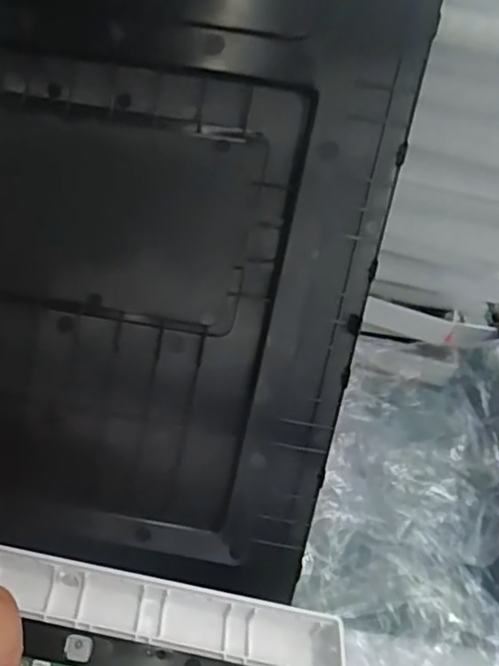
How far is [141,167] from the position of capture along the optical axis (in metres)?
0.272

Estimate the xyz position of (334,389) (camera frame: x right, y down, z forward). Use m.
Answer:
(0.035, 0.027, 0.303)

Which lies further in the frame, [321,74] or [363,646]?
[363,646]

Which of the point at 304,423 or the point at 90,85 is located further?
the point at 304,423

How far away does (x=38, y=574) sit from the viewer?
0.289 metres

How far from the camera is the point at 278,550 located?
312mm

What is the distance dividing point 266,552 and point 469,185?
0.669 ft

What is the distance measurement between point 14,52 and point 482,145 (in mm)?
214

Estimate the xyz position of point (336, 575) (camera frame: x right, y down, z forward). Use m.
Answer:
(0.040, 0.123, 0.328)

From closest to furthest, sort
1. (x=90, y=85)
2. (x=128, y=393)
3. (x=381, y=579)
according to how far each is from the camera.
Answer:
(x=90, y=85) → (x=128, y=393) → (x=381, y=579)

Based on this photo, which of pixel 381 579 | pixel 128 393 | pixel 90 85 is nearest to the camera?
pixel 90 85

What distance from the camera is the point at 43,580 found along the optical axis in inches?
11.36

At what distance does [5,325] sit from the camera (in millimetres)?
277

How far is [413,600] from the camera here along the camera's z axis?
0.326 m

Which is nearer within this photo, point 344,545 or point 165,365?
point 165,365

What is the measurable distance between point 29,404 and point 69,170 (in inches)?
4.33

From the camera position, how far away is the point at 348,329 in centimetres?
30.1

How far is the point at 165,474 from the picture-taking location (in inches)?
11.72

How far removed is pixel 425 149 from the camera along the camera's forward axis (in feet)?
1.069

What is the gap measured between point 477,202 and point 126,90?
184 mm

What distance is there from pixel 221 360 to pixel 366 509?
0.373ft

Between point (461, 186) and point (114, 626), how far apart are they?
0.269m

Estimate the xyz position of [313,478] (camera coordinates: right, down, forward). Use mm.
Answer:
(27, 70, 309)
